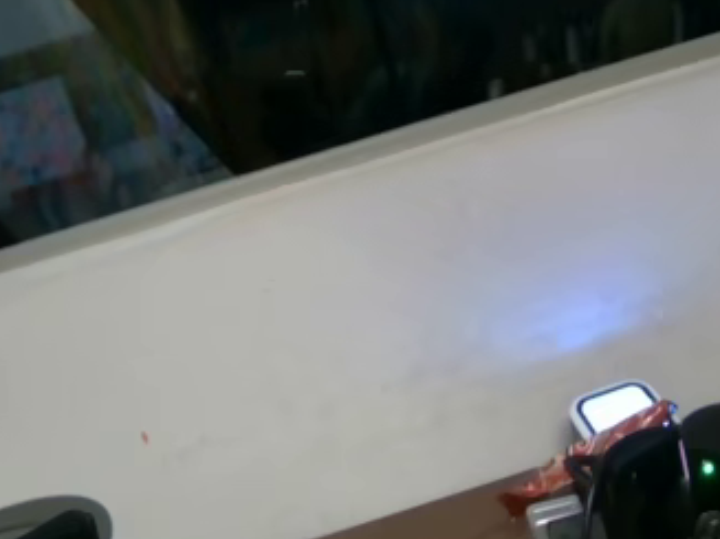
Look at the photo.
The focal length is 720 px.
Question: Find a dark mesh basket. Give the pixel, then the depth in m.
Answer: This image doesn't seem to have a dark mesh basket in it.

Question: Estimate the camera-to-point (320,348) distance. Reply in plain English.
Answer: Seen from the camera, point (320,348) lies at a depth of 0.693 m.

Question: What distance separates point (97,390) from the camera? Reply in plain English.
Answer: Point (97,390) sits 0.684 m from the camera.

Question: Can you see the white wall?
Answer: Yes.

